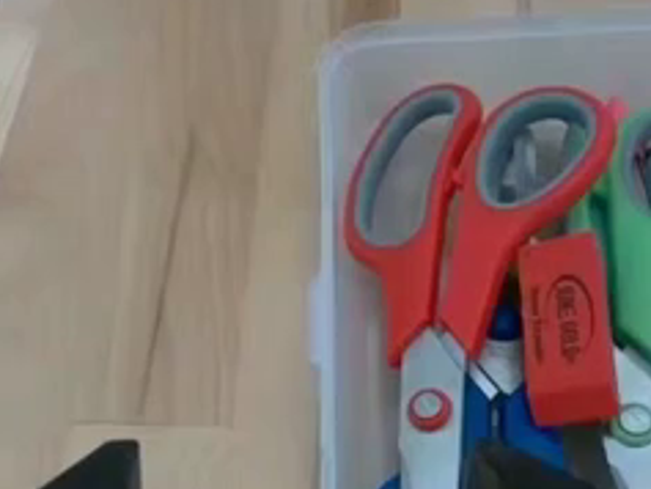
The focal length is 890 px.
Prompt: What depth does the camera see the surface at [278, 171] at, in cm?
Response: 29.9 cm.

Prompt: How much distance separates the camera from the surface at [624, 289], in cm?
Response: 23.9 cm.

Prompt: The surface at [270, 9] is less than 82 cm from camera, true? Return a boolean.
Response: True

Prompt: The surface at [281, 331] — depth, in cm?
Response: 26.0 cm.

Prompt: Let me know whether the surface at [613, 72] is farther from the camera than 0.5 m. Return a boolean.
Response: False

